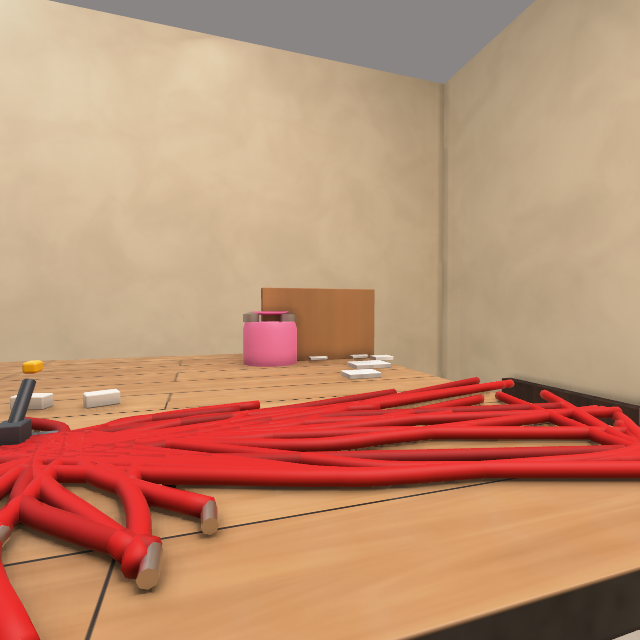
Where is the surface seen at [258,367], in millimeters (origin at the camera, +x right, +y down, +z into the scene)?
(-165, 128, 1018)

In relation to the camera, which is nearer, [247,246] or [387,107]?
[247,246]

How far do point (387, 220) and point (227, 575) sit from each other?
248.1 cm

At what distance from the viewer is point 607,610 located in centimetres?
22.3

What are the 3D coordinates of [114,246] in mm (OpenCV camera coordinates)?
(-1099, -393, 2027)

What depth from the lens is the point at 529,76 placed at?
1945mm

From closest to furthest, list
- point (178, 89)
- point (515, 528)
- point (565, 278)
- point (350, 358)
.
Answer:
point (515, 528)
point (350, 358)
point (565, 278)
point (178, 89)

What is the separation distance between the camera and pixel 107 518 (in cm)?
25.8

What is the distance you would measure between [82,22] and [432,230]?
2.30m

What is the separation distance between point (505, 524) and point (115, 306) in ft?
7.09

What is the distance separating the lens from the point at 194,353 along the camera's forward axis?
2.17 metres

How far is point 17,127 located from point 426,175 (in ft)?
7.68

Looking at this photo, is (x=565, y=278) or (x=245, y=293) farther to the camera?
(x=245, y=293)

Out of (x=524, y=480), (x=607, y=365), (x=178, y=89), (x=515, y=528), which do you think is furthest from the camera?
(x=178, y=89)

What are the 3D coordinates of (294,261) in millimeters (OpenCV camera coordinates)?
(-157, -360, 2330)

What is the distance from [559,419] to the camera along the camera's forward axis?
497 mm

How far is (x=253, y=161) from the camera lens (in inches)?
88.09

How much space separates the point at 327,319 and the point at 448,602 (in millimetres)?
979

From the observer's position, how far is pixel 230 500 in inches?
12.25

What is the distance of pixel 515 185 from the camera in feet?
6.68

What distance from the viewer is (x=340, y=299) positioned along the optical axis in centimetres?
118.0

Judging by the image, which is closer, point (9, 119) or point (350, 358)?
point (350, 358)

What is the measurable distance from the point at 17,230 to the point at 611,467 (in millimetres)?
2428
